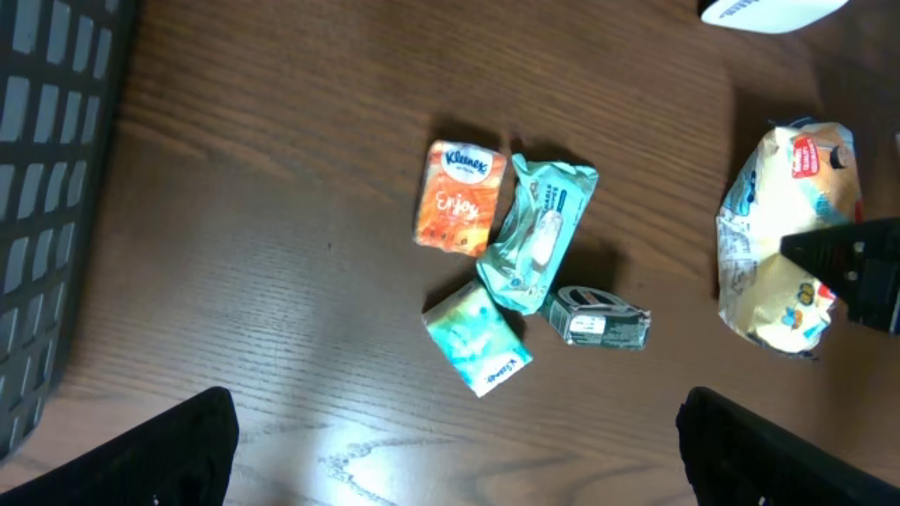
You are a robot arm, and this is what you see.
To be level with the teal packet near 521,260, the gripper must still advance two hundred twenty-two millimetres.
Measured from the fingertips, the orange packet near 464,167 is two hundred thirty-six millimetres away.
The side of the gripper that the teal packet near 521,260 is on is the right.
